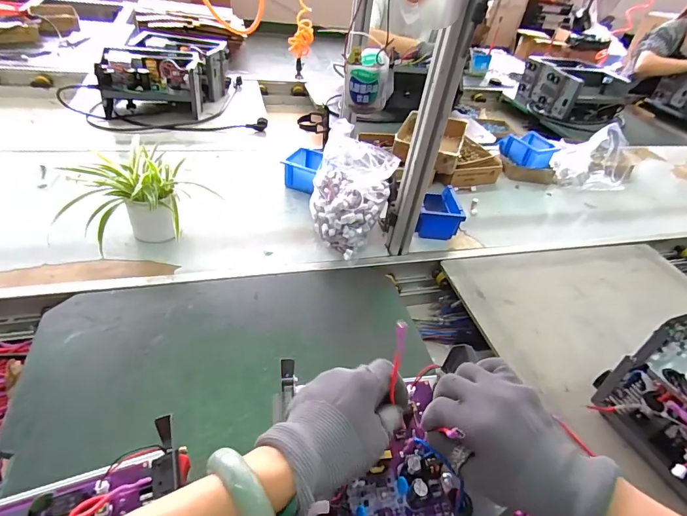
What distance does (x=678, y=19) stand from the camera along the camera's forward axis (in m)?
1.948

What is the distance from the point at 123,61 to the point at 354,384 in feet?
4.104

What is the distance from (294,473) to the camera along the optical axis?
24.9 cm

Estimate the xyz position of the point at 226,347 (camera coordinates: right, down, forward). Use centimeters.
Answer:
(-18.4, 14.0, 61.5)

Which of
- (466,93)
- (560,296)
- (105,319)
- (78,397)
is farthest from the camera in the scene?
(466,93)

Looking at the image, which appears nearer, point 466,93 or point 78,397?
point 78,397

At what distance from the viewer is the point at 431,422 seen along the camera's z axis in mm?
332

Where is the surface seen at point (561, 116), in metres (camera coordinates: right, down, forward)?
(0.903, -0.586, 1.620)

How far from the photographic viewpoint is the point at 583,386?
632mm

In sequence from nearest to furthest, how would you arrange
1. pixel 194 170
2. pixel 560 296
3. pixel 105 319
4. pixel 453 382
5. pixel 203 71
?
1. pixel 453 382
2. pixel 105 319
3. pixel 560 296
4. pixel 194 170
5. pixel 203 71

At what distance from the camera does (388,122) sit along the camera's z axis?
1.374 m

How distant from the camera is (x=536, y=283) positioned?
83.7 centimetres

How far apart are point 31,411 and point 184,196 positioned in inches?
16.21

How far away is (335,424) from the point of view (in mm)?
277

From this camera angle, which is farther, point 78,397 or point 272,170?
point 272,170

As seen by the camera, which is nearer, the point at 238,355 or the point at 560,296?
the point at 238,355

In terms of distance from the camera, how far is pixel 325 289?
29.12 inches

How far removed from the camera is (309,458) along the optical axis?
0.841 feet

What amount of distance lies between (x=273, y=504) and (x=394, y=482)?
0.520 feet

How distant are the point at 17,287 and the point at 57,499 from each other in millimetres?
510

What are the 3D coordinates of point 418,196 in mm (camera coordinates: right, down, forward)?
(142, -117, 740)

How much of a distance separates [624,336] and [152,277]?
2.868 feet

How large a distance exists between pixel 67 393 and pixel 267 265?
1.207 feet
